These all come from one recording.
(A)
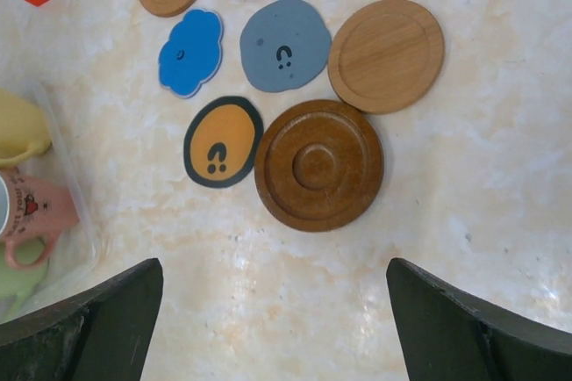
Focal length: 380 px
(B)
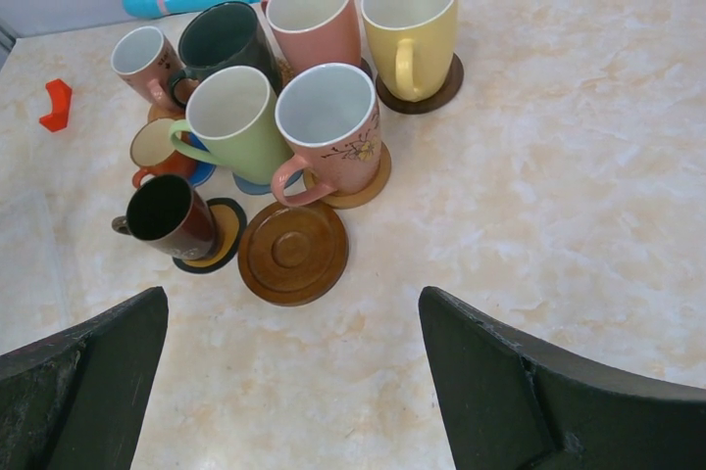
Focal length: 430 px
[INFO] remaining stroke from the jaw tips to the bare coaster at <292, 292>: 5.2 in.
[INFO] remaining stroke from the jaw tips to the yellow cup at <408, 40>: 10.5 in.
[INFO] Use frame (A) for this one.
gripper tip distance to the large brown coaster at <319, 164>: 7.1 in.
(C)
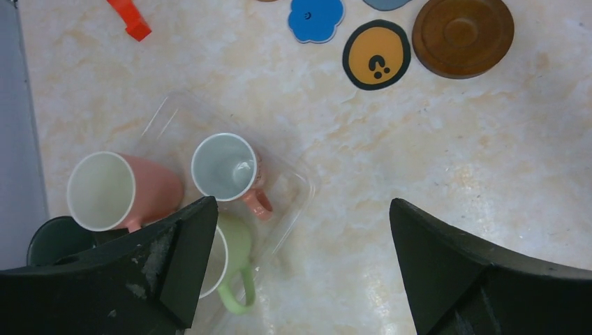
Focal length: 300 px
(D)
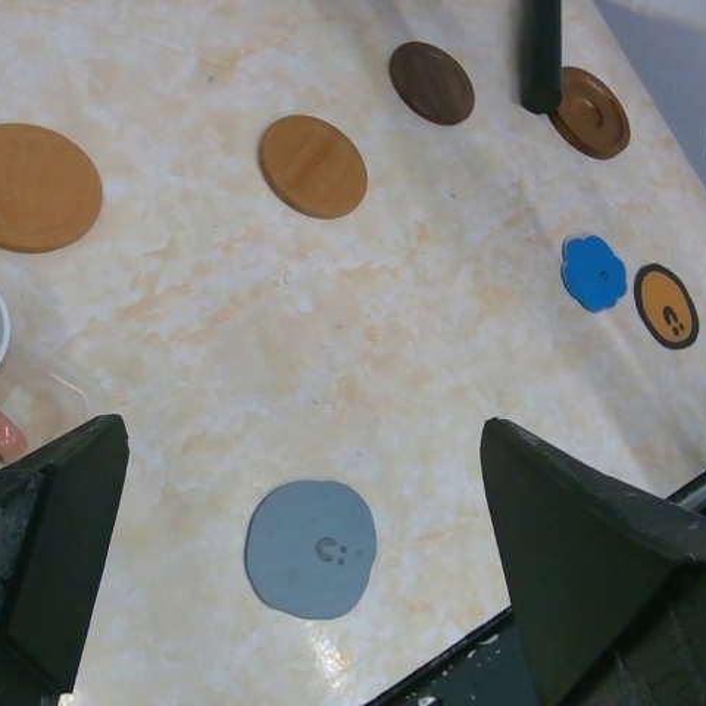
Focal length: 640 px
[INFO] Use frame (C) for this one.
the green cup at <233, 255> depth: 11.4 in.
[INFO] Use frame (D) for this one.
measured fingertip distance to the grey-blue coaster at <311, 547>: 10.1 in.
